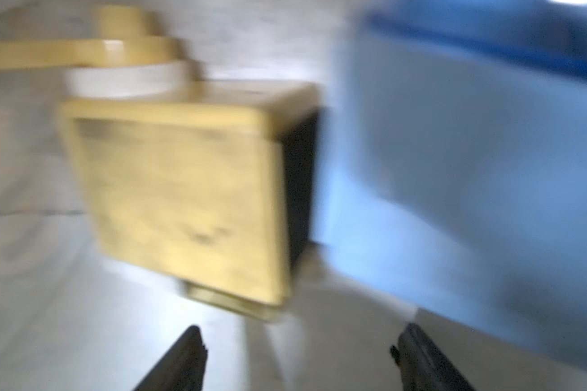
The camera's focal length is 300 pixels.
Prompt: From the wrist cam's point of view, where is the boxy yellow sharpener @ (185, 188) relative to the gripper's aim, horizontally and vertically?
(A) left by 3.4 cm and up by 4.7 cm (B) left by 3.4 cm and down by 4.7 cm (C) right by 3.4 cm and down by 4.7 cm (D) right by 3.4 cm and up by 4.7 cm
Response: (A)

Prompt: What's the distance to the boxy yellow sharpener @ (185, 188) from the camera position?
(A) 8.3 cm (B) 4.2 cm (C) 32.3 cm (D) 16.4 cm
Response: (A)

